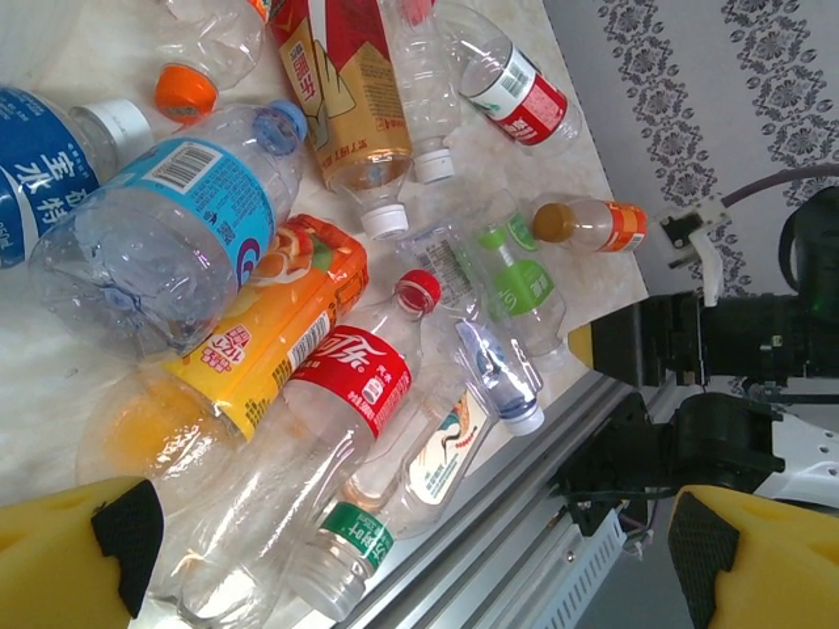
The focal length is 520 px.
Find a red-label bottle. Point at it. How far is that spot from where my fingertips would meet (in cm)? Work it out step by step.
Where the fingertips would meet: pixel (415, 507), depth ≈ 9.4 cm
Red-label bottle: pixel (346, 381), depth ≈ 27.6 cm
Ahead = object depth - fingertip depth = 27.6 - 9.4 = 18.2 cm
Right of the fingertips ≈ -3.5 cm
Down from the fingertips ≈ -0.1 cm
Total distance = sqrt(ahead^2 + right^2 + down^2) = sqrt(18.2^2 + (-3.5)^2 + (-0.1)^2) = 18.5 cm
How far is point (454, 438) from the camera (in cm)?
31.9
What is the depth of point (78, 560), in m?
0.073
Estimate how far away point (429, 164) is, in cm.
40.7
